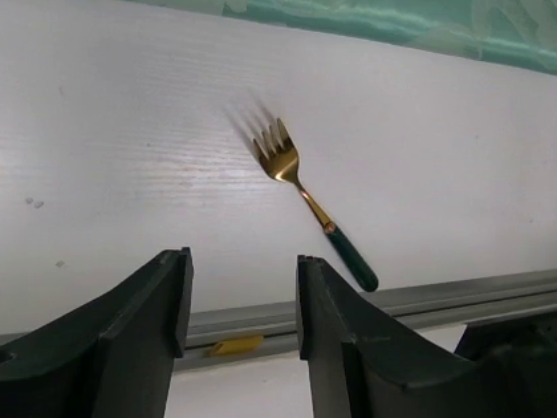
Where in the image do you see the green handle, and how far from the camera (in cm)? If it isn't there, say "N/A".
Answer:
(350, 256), 38.4 cm
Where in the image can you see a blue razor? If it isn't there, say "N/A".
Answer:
N/A
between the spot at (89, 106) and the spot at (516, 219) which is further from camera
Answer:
the spot at (516, 219)
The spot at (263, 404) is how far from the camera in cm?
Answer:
42.0 cm
